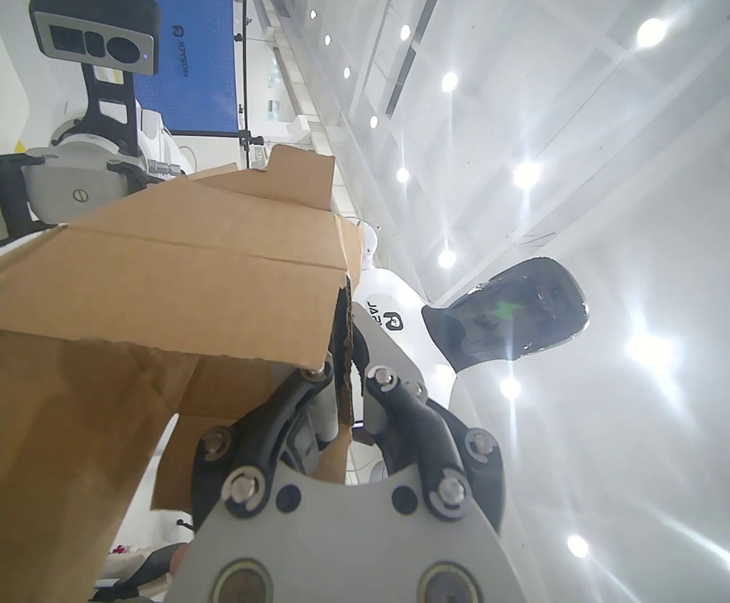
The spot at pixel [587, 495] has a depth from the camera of 2.95 m.
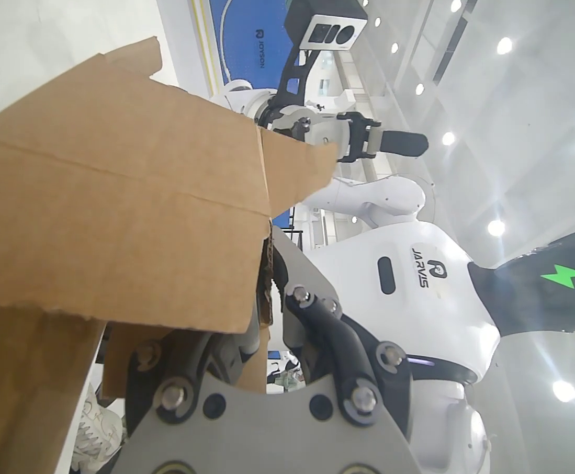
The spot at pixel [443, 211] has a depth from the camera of 4.83 m.
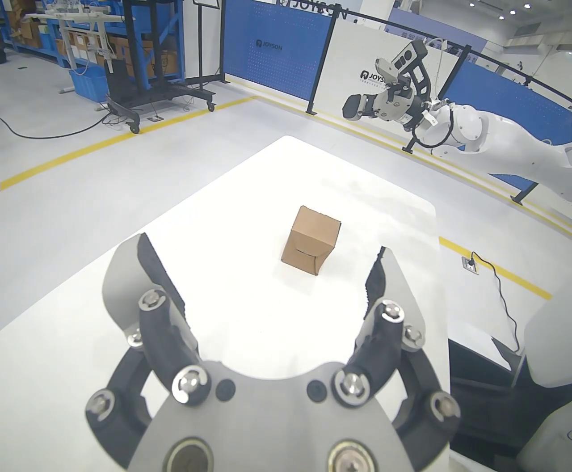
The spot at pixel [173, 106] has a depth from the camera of 2.32 m.
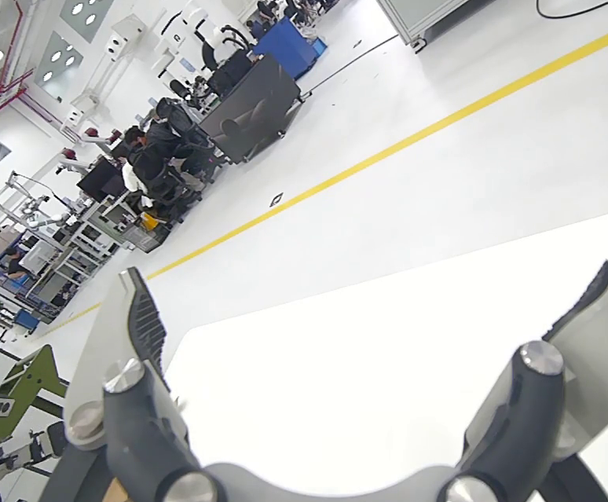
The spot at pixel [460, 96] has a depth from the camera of 1.89 m.
